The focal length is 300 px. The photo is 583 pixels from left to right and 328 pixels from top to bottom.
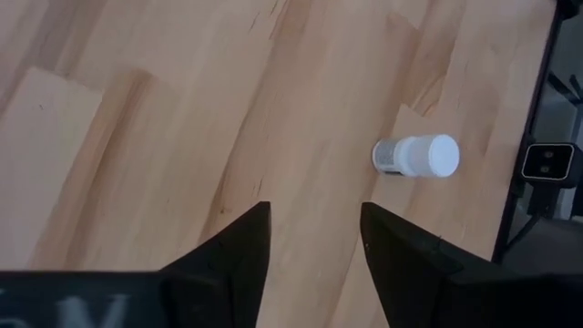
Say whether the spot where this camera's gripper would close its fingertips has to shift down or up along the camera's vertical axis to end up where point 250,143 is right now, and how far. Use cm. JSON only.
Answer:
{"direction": "up", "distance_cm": 3.8}

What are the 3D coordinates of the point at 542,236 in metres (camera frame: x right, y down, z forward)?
(0.292, 0.081, 0.342)

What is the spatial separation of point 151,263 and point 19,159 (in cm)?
10.4

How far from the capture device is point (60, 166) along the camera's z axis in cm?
18.7

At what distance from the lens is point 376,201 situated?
0.934 ft

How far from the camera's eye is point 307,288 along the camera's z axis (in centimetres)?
25.8

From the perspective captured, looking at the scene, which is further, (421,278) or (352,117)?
(352,117)

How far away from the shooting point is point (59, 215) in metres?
0.187

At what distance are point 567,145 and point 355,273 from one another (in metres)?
0.282

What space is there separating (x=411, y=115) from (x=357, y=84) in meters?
0.070

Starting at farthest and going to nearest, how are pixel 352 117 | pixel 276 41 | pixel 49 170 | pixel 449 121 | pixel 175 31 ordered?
pixel 449 121 > pixel 352 117 > pixel 276 41 > pixel 175 31 > pixel 49 170

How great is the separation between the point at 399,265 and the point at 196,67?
0.654 feet

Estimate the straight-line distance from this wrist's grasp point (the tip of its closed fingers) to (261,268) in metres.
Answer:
0.031

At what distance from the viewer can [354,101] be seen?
27.3 cm

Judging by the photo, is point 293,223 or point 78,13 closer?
point 78,13

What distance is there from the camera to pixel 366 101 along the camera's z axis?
27.8 cm

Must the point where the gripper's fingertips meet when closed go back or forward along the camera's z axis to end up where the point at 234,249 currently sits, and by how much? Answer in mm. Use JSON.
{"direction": "back", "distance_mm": 41}

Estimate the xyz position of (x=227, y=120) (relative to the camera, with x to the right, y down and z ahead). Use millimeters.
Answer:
(-51, -36, 228)

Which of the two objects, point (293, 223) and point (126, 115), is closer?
point (126, 115)

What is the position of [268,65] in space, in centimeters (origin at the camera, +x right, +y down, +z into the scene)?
(-2.0, -8.3, 24.0)

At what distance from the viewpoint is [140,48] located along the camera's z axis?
0.667 feet

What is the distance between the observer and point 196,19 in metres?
0.217

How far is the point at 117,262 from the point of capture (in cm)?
20.1

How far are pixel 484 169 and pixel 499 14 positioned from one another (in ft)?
0.622

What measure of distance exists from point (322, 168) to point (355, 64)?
0.102 m

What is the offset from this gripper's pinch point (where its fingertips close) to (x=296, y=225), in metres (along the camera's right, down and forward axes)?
(-0.007, 0.031, 0.143)

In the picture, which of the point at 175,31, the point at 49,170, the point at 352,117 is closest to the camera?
the point at 49,170
